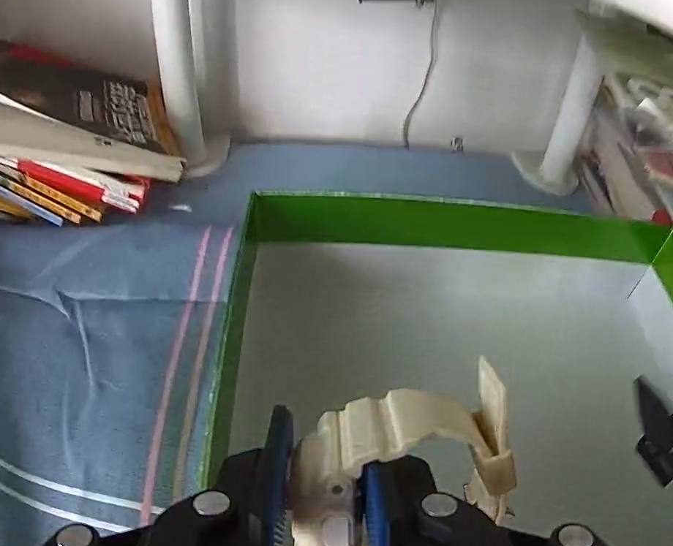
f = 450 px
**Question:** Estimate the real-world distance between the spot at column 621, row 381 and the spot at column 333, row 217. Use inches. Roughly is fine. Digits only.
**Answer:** 8

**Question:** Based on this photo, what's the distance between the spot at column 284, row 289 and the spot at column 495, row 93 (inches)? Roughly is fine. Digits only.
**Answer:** 12

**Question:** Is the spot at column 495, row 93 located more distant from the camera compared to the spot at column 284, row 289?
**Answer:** Yes.

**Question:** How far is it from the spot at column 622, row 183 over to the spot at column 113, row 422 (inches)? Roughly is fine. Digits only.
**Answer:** 17

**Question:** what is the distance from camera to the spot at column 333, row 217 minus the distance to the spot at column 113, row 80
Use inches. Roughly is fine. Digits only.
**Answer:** -5

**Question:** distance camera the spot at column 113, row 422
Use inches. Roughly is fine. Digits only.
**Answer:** 8

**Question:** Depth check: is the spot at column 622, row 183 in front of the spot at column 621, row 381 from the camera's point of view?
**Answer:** No.

